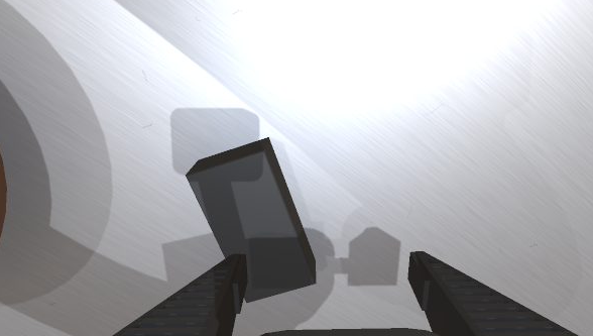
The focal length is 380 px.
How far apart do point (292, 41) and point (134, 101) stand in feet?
0.287

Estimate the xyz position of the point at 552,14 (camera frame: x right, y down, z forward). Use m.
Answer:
(0.124, -0.074, 0.183)

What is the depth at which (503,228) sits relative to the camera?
221 millimetres

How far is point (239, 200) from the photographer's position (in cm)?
19.2

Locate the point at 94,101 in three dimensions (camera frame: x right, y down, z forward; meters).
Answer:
(-0.104, -0.034, 0.204)

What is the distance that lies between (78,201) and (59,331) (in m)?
0.099

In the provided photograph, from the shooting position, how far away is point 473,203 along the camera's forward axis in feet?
0.710

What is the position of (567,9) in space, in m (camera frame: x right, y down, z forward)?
(0.131, -0.076, 0.182)

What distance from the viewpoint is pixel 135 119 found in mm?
206

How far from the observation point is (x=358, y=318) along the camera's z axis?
245 mm

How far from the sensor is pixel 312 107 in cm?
20.1

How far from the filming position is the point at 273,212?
194mm

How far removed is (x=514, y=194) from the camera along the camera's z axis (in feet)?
0.701

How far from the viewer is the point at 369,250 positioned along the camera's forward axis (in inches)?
8.99
